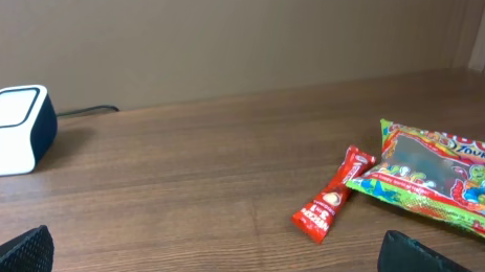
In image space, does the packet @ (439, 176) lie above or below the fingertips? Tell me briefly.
The packet @ (439, 176) appears above the fingertips in the camera image.
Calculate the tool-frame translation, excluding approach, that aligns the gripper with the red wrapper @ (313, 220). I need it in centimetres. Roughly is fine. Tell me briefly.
Shift 9 centimetres to the right and 15 centimetres down.
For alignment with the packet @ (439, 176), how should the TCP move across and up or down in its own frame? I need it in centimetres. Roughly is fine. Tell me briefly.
You'd move 22 centimetres to the right and 12 centimetres down.
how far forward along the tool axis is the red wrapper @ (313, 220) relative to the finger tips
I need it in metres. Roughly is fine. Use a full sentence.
Depth-wise, along the approach, the red wrapper @ (313, 220) lies in front of the fingers by 0.19 metres.
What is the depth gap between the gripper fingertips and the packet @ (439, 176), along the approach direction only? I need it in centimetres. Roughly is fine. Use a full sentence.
Moving straight along its axis, the tool tip reaches the level of the packet @ (439, 176) after 21 centimetres.
